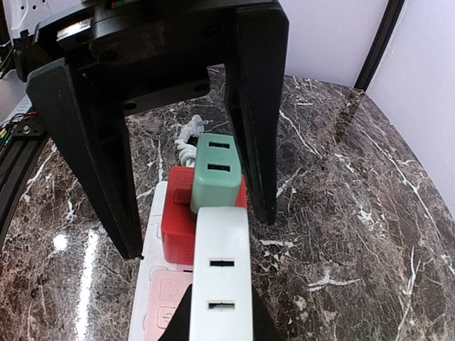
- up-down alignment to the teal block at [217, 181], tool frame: Up by 1.0 in.
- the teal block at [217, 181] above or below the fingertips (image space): Above.
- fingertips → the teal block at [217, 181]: 2.3 in.
